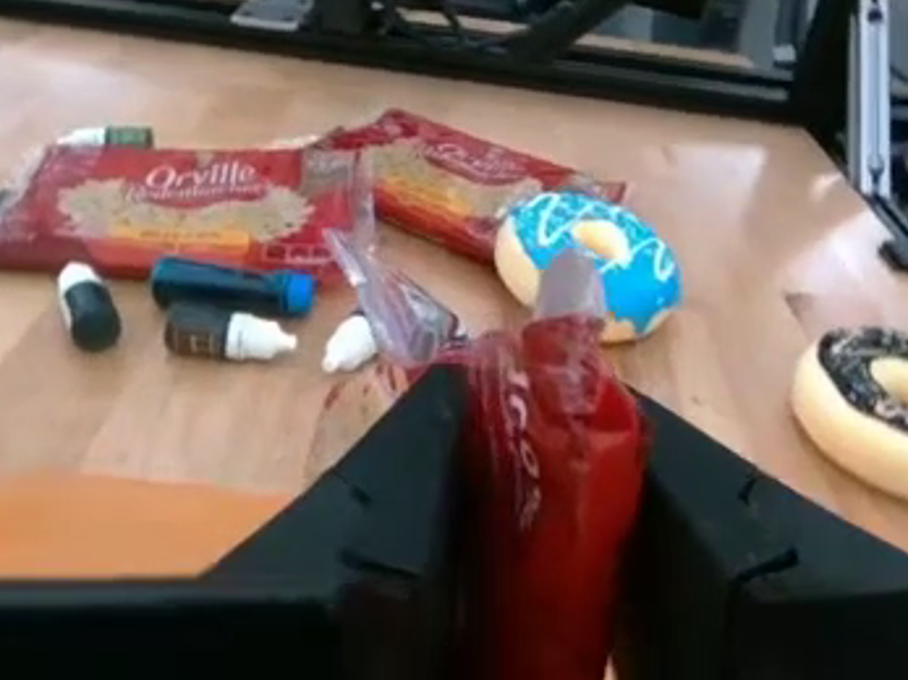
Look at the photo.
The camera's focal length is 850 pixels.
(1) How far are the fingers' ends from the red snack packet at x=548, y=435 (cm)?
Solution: 3.0 cm
